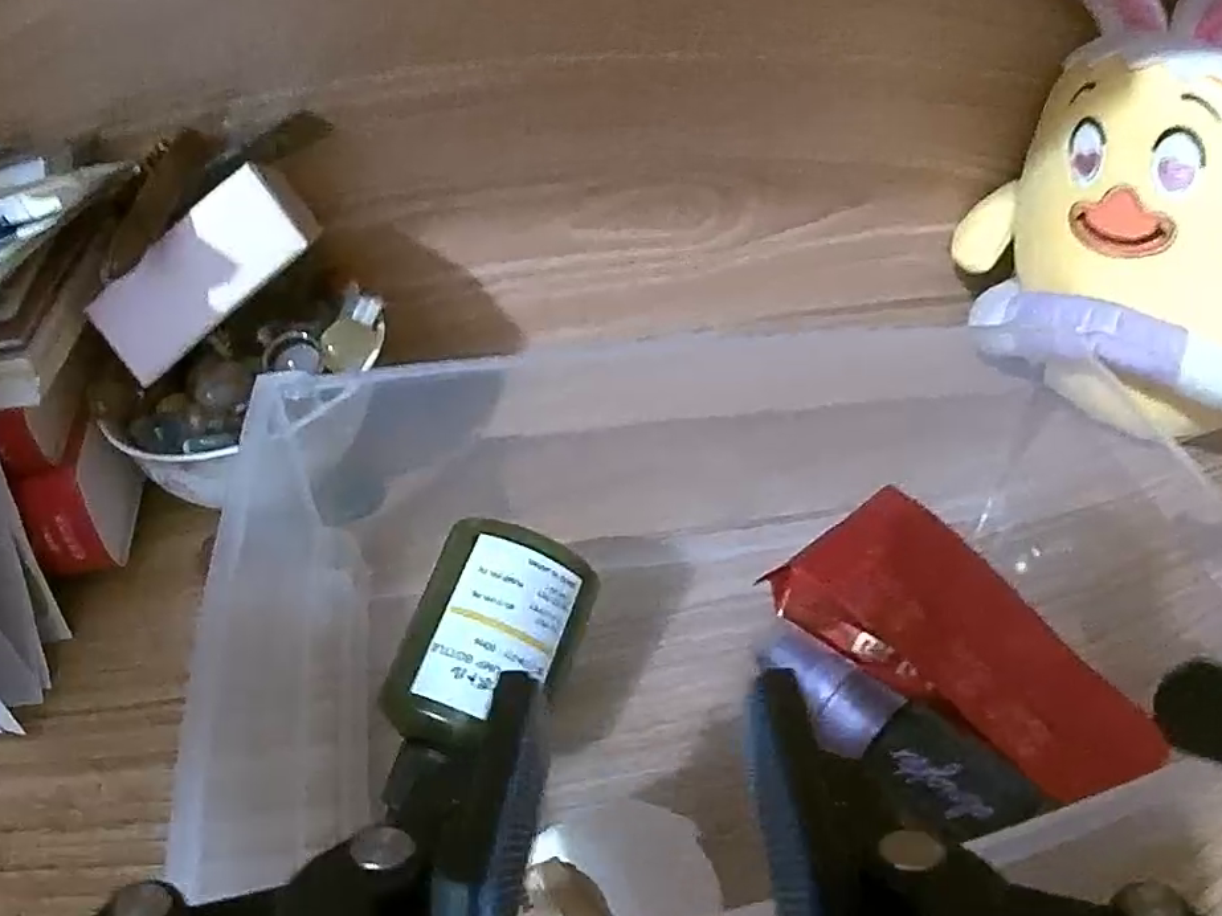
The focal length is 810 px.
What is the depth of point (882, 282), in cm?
38.8
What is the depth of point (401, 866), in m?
0.075
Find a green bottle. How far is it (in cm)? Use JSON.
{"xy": [506, 598], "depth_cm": 18.5}
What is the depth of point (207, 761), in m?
0.120
